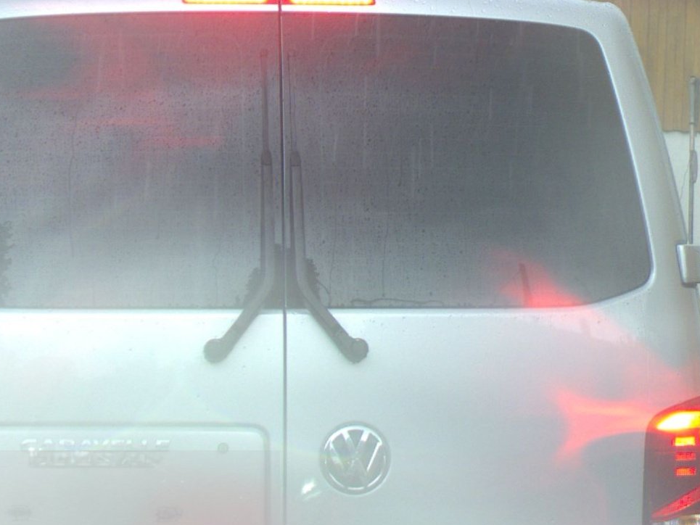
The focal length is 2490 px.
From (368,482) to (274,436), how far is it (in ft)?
0.65

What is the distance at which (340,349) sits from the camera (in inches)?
184

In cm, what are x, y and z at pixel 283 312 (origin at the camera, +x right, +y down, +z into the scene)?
(-12, 9, 468)

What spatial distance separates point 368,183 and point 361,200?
0.11 feet

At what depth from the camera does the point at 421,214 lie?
4781mm

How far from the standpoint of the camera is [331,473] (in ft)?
15.3

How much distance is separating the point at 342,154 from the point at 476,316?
0.40m

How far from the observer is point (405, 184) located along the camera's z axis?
4.70 metres

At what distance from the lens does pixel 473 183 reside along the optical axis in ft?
15.4

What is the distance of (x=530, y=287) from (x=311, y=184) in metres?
0.46

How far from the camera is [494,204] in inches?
188

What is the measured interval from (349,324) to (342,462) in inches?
10.3

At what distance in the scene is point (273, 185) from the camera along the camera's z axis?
15.5 feet

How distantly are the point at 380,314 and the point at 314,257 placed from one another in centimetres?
22

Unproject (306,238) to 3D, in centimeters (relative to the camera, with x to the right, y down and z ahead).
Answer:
(-8, -5, 473)

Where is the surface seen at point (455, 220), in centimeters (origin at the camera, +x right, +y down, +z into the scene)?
(20, -8, 475)

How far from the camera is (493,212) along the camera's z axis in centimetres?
480

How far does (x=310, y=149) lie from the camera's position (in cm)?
472
